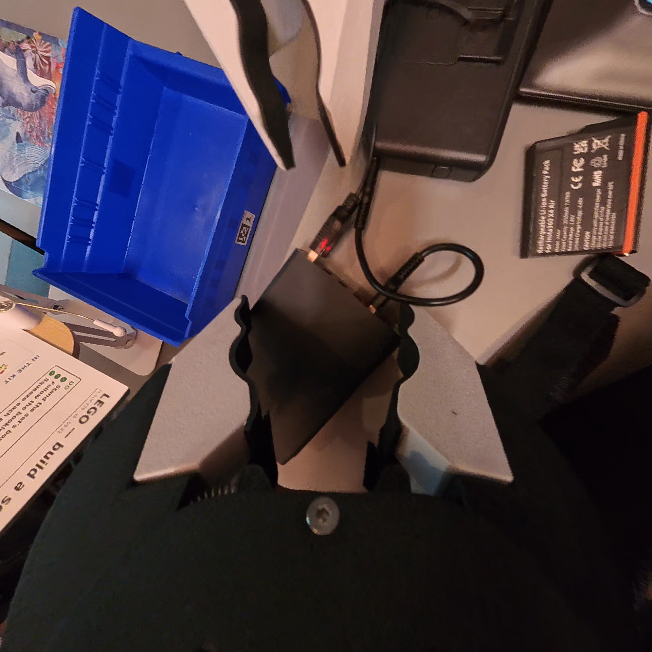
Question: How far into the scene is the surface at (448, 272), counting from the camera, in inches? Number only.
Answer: 5.7

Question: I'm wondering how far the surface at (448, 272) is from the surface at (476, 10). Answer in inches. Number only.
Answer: 4.0

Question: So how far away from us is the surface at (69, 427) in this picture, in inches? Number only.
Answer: 8.5

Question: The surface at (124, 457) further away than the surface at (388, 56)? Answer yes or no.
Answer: no

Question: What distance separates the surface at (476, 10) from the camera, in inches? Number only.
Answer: 4.2

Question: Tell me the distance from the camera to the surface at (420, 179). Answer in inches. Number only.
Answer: 5.5

